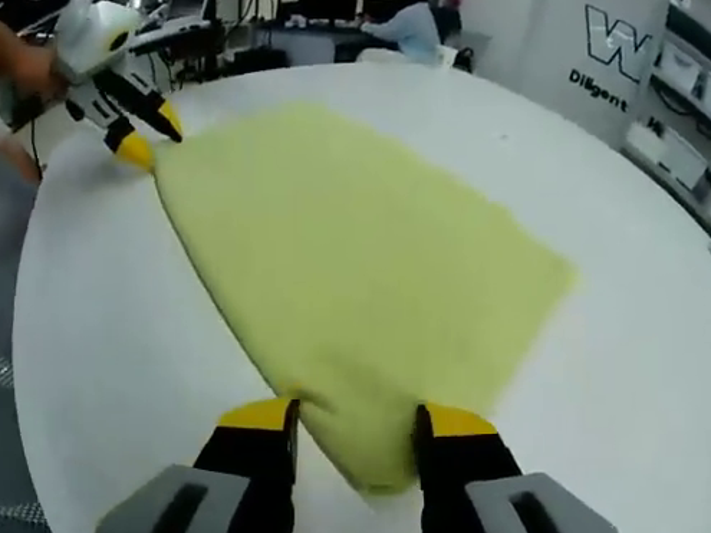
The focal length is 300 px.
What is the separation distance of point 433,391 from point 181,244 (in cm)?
17.0

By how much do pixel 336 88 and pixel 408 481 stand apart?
0.519 meters

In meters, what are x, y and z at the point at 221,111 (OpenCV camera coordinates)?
(-0.179, -0.208, 0.341)

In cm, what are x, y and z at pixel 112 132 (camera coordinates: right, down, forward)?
(-22.0, -12.1, 18.9)

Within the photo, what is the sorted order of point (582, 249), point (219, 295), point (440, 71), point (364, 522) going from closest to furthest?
point (364, 522) → point (219, 295) → point (582, 249) → point (440, 71)

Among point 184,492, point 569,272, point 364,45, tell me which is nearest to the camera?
point 184,492

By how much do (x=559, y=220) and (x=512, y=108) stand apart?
47.7 centimetres

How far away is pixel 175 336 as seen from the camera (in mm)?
131

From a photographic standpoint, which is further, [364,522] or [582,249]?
[582,249]

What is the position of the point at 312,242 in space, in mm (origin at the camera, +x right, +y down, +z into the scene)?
(-25, -14, 178)

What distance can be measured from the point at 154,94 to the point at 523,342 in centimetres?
38.9

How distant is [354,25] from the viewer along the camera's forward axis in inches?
85.11

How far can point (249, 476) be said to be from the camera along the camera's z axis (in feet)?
0.198

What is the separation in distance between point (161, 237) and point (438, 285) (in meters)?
0.180

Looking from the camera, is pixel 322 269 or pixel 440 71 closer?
pixel 322 269

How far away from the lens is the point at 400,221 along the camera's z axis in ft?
0.654

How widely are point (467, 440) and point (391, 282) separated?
0.096 metres

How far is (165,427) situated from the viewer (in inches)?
3.94

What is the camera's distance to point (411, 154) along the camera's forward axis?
0.285 meters

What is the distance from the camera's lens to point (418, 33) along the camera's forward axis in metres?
1.525

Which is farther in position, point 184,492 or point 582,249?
point 582,249

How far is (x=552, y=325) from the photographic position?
0.160 m

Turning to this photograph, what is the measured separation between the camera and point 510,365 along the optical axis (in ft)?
0.455
